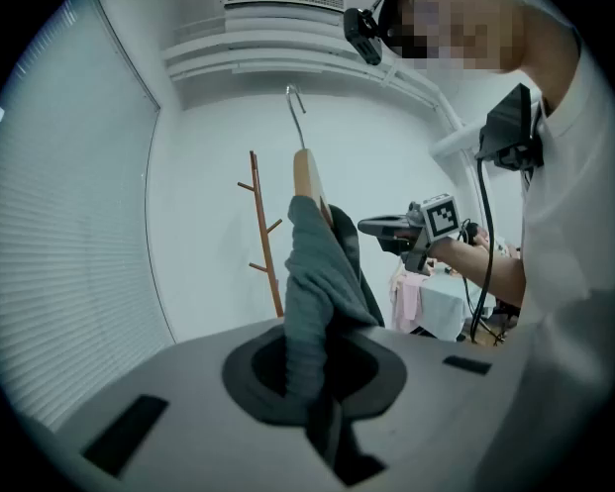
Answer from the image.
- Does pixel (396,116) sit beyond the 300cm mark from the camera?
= Nope.
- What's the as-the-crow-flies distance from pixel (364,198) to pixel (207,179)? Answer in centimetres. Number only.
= 119.6
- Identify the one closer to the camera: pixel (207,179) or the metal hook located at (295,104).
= pixel (207,179)
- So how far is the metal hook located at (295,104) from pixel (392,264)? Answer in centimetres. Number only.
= 165.6
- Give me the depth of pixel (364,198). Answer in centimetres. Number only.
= 107.4
